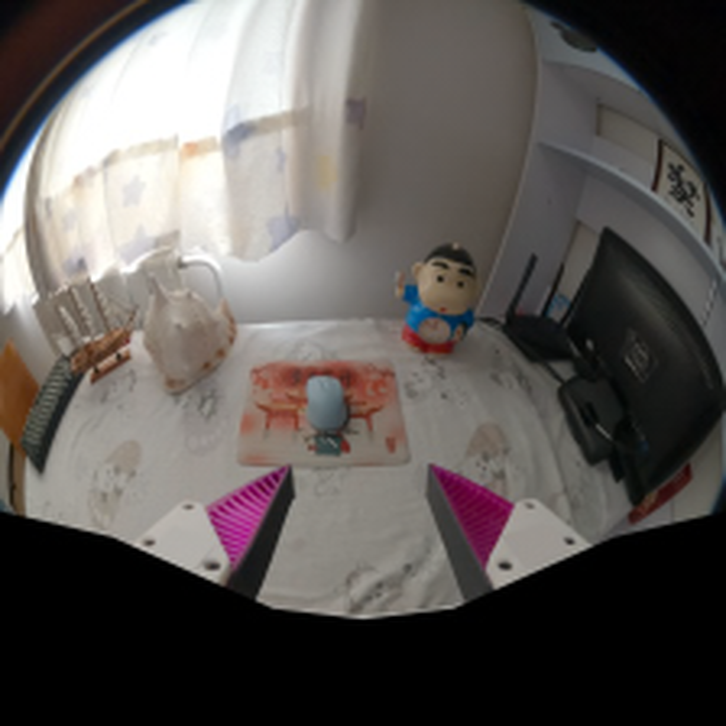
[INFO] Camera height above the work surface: 15 inches
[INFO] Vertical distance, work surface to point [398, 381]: 0 inches
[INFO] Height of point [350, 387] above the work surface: 0 inches
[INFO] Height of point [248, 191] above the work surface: 10 inches
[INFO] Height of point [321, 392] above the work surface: 2 inches
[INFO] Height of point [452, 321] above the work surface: 4 inches
